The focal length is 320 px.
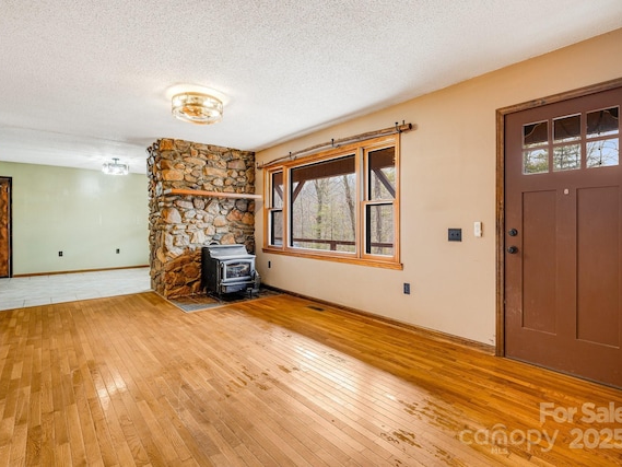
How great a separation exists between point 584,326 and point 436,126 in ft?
6.76

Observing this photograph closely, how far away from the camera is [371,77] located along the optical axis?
2.90 meters

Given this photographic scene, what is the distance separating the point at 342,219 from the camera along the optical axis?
15.2 ft

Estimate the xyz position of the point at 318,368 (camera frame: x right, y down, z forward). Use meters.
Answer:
(0.06, 1.07, 2.57)

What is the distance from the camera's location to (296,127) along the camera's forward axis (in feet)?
14.4

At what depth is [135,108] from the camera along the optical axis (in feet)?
11.8

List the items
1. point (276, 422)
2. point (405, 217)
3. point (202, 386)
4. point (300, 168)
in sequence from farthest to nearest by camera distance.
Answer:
point (300, 168)
point (405, 217)
point (202, 386)
point (276, 422)

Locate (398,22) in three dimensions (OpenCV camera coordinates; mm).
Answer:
(569, -1379, 2119)

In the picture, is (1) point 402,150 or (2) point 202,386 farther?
(1) point 402,150

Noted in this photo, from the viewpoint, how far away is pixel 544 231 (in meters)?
2.58

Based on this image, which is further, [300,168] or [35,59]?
[300,168]

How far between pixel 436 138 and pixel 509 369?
2.13 metres

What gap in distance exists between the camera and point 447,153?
314cm

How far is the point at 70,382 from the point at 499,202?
363 cm

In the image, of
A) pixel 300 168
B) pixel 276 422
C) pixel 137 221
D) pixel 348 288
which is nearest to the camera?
pixel 276 422

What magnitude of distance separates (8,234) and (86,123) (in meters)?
4.38

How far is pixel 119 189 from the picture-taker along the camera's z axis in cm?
775

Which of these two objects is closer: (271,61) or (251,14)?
(251,14)

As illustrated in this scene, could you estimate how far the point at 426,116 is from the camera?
130 inches

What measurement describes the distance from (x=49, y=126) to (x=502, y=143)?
535cm

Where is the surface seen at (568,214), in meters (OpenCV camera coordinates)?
(1.92, -0.14, 2.46)

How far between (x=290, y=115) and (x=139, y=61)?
1.75 meters

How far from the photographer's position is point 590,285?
7.80 ft
